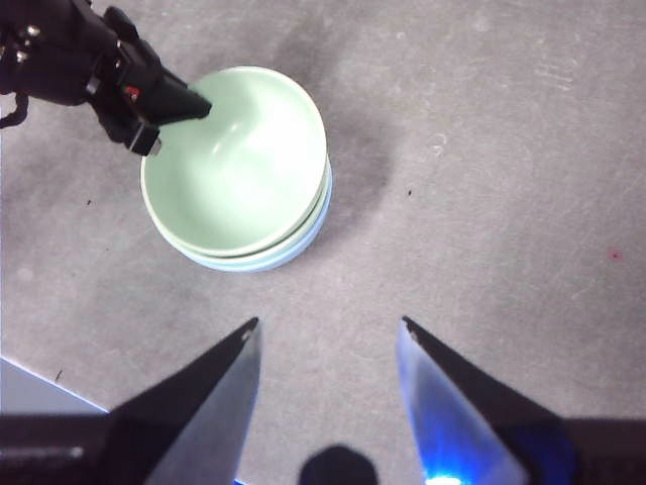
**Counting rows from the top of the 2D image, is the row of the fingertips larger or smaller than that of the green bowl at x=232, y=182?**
larger

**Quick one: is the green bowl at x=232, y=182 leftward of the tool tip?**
yes

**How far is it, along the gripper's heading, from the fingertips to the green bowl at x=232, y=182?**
24.6 cm

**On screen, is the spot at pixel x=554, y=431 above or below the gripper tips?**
below

